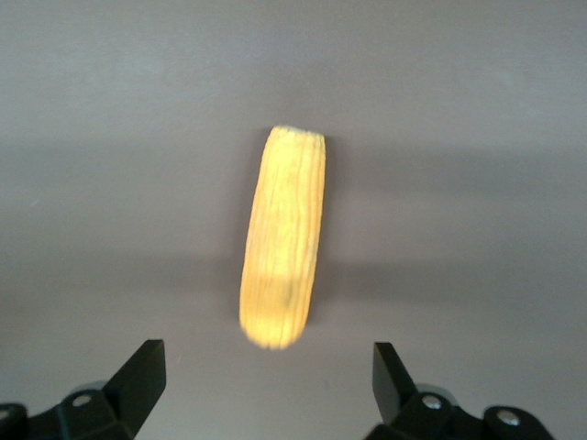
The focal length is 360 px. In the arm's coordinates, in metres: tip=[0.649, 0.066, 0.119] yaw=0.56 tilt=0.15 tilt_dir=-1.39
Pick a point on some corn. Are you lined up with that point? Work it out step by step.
Corn: pixel (284, 247)
Spot straight below the gripper: (284, 284)
Gap right in the picture ≈ 0.002 m
Gap up in the picture ≈ 0.025 m
Picture right, in the arm's axes = (cos(yaw), sin(yaw)) = (cos(0.56), sin(0.56)) = (0.847, 0.531)
Picture up, in the arm's axes = (-sin(yaw), cos(yaw)) = (-0.531, 0.847)
Move = gap right * picture right + gap up * picture up = 0.002 * (0.847, 0.531) + 0.025 * (-0.531, 0.847) = (-0.012, 0.022) m
Target = tip + move = (0.649, 0.066) + (-0.012, 0.022) = (0.637, 0.088) m
Distance to move = sqrt((-0.012)^2 + 0.022^2) = 0.025 m
Lined up (within 0.02 m)? 0.025 >= 0.02, so no
